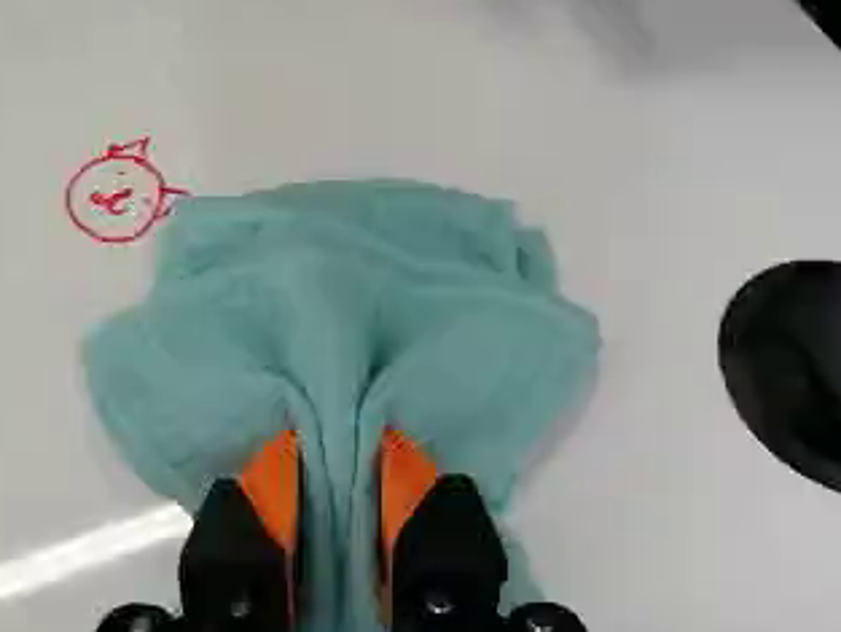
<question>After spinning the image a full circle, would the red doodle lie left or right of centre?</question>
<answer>Left</answer>
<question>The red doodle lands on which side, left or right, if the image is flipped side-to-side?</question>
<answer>Right</answer>
